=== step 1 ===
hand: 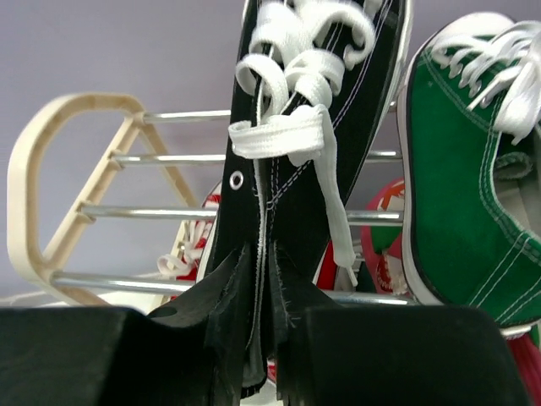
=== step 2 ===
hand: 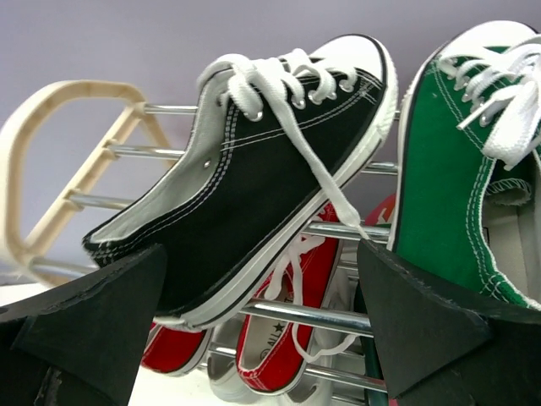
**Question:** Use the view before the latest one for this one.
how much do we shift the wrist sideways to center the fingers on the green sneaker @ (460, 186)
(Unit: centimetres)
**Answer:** Estimate: 10 centimeters right.

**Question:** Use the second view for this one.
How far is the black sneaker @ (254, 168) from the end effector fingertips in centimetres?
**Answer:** I'd put it at 4 centimeters.

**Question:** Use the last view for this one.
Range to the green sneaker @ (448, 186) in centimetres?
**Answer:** I'd estimate 16 centimeters.

